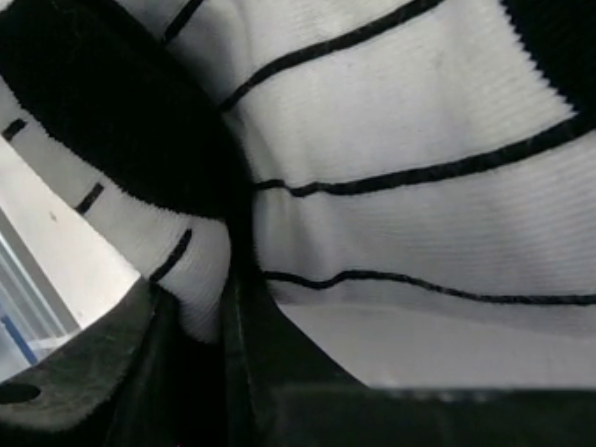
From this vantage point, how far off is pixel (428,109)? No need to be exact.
~91 millimeters
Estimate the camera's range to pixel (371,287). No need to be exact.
~124 millimeters
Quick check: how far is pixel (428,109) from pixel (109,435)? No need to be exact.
~58 millimeters
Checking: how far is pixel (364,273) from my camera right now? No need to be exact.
~121 millimeters
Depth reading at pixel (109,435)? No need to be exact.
~54 millimeters
